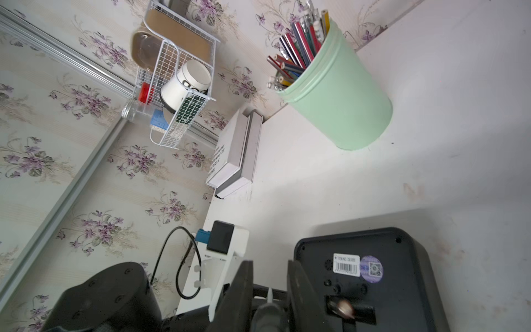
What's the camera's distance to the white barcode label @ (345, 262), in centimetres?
21.1 cm
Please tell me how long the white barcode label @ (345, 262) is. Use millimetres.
29 mm
